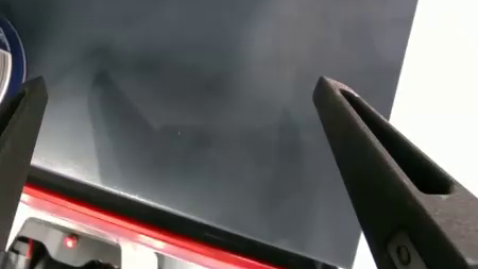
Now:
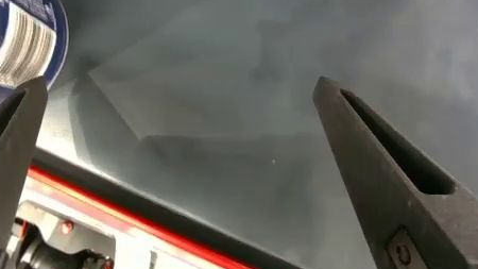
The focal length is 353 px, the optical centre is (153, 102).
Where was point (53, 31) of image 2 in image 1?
[7, 52]
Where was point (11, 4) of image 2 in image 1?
out of view
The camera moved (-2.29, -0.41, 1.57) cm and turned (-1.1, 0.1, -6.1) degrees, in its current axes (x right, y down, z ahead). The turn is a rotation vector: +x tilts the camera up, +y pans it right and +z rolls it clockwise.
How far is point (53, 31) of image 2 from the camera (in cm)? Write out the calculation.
Same point in image 1: (7, 52)
Lens distortion: small
With the camera's turn undone = (7, 52) rotated by (1.1, -0.1, 6.1) degrees = (12, 30)
Shift in x = 12 - 53 = -41 px
Pixels from centre = 12 - 153 = -141 px
Depth = (focal length * move right - pixels from centre * move ahead) / shift = (353 * (-2.29) - (-141) * 1.57) / (-41) = (-808.37 - (-221.37)) / (-41) = -587 / (-41) = 14.3 cm
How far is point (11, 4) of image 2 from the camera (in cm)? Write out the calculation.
Same point in image 1: out of view, so can't triangulate
Depth by eye: about 10.4 cm
